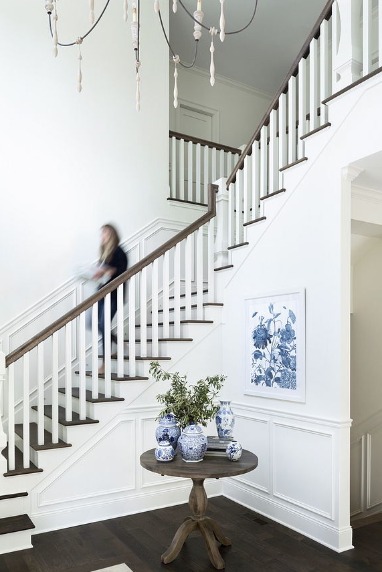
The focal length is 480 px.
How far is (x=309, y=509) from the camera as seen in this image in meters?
3.48

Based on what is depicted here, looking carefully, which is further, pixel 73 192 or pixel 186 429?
pixel 73 192

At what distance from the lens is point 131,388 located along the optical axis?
13.2 ft

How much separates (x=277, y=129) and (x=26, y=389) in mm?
4050

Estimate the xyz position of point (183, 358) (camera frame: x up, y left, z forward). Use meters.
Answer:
(-0.66, 0.07, 4.35)

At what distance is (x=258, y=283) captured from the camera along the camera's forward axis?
13.7ft

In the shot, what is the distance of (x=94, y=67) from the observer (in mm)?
5344

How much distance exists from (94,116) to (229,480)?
4.08m

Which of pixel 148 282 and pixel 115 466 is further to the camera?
pixel 148 282

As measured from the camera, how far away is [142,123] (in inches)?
223

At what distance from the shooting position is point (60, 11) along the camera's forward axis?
5.10 metres

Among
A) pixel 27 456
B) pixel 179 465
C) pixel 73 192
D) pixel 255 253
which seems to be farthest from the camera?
pixel 73 192

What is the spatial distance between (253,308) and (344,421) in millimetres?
1264

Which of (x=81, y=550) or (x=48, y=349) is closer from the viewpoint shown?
(x=81, y=550)

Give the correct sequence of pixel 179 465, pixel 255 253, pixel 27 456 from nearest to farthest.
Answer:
pixel 179 465
pixel 27 456
pixel 255 253

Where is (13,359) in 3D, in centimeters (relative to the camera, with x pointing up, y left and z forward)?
(-54, 130, 347)

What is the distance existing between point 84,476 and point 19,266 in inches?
85.7

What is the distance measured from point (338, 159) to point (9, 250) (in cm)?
319

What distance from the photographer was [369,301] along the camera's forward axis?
4672 millimetres

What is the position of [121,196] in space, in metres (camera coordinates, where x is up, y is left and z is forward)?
(1.04, 0.80, 5.50)

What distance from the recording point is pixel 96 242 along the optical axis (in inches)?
206

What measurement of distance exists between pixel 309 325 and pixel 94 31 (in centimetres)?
410

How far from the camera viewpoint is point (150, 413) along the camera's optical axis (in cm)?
409
